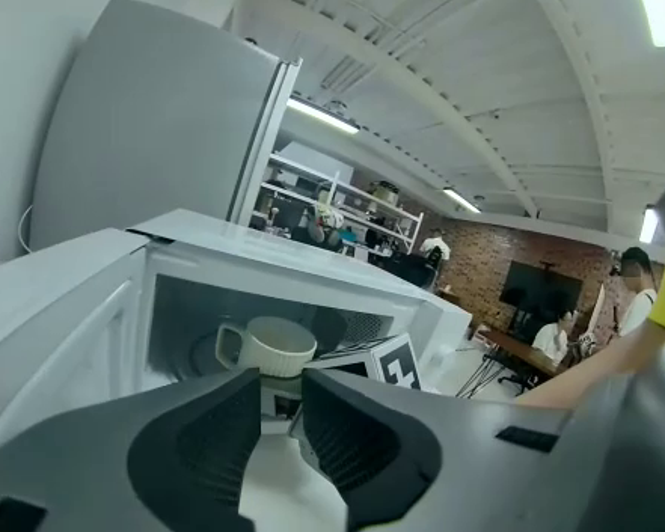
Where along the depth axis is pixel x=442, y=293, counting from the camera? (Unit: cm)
518.4 cm

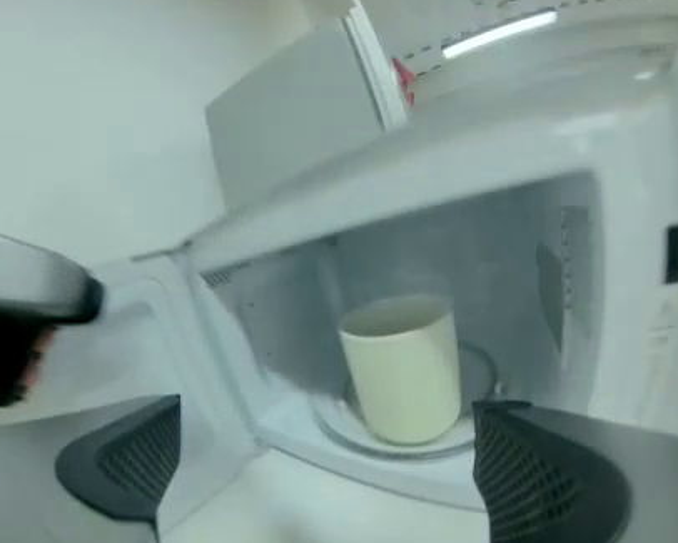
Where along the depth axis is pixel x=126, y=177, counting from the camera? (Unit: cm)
56.7 cm

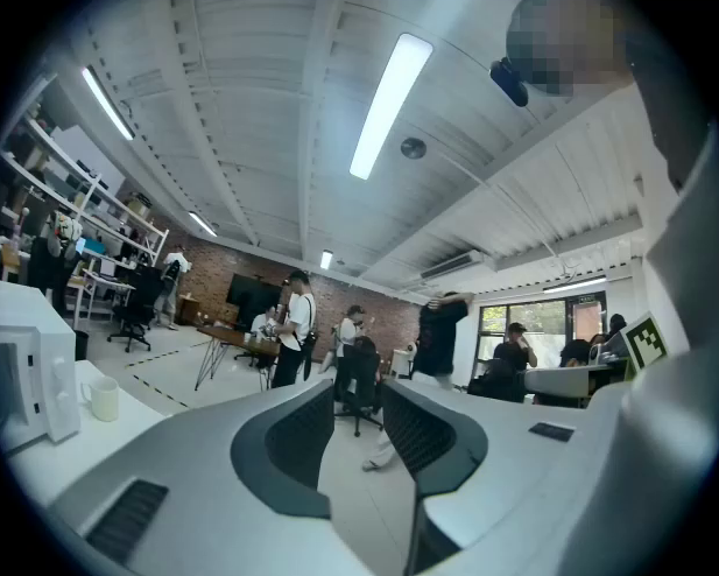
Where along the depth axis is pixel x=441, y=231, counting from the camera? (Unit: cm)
259.5 cm

